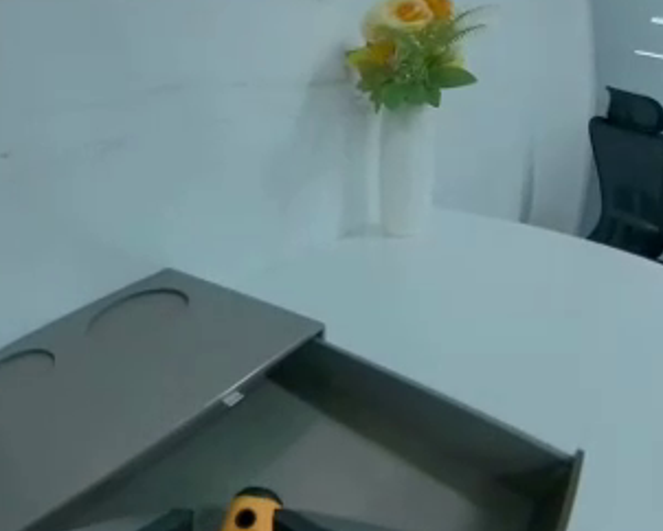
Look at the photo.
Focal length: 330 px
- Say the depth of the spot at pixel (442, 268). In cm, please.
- The spot at pixel (442, 268) sits about 38.8 cm away.
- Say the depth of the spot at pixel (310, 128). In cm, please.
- The spot at pixel (310, 128) sits about 41.0 cm away.
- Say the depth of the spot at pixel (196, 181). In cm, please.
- The spot at pixel (196, 181) sits about 30.1 cm away.
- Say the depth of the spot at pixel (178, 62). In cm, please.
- The spot at pixel (178, 62) sits about 26.5 cm away.
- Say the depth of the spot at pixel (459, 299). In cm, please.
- The spot at pixel (459, 299) sits about 32.4 cm away.
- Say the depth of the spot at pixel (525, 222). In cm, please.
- The spot at pixel (525, 222) sits about 197.8 cm away.
